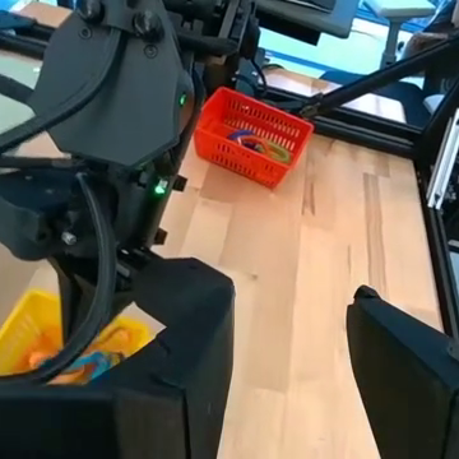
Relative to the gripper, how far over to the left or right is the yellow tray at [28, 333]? 205 mm to the left
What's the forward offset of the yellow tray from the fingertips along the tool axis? about 213 mm
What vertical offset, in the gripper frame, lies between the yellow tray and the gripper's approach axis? 151 mm down
